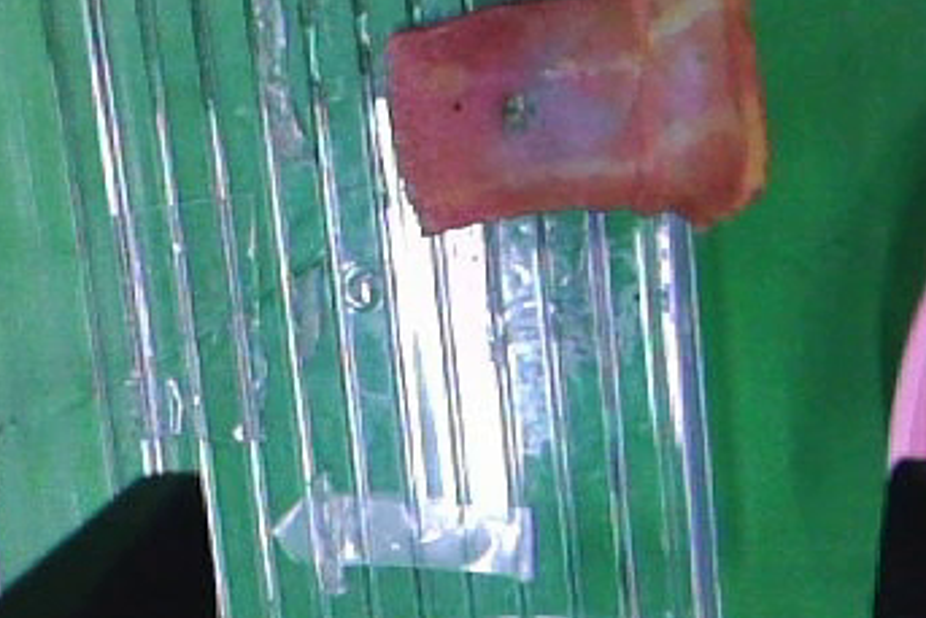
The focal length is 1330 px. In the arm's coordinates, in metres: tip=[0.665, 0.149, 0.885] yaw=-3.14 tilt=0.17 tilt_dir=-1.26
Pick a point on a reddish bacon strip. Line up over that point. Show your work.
Reddish bacon strip: at (614, 95)
Where the gripper would land: (564, 217)
Error right in the picture ≈ 0.009 m
Error up in the picture ≈ 0.026 m
Picture right, in the arm's axes = (cos(yaw), sin(yaw)) = (cos(-3.14), sin(-3.14)) = (-1.000, -0.002)
Picture up, in the arm's axes = (-sin(yaw), cos(yaw)) = (0.002, -1.000)
Move = error right × picture right + error up × picture up = 0.009 × (-1.000, -0.002) + 0.026 × (0.002, -1.000) = (-0.009, -0.026) m
Target = tip + move = (0.665, 0.149) + (-0.009, -0.026) = (0.656, 0.123) m
Distance to move = √((-0.009)² + (-0.026)²) = 0.028 m
Lined up already (within 0.02 m)? 0.028 ≥ 0.02, so no
